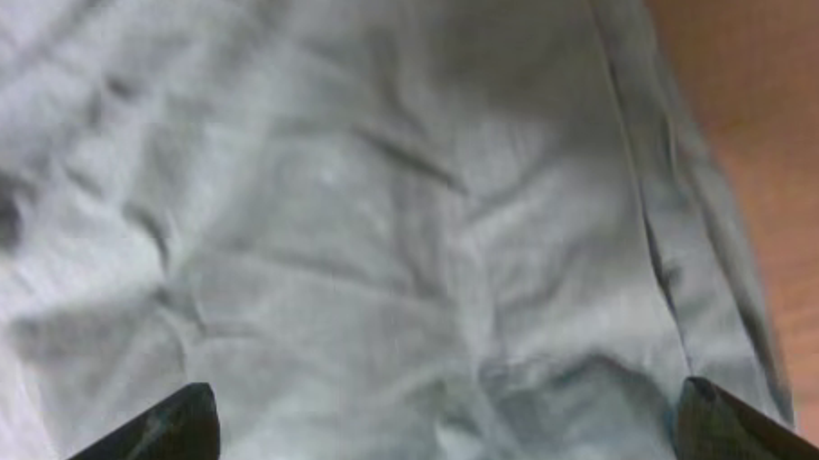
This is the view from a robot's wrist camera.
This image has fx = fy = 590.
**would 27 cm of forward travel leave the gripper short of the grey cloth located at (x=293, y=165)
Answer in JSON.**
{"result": false}

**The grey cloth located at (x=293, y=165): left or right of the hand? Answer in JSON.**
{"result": "left"}

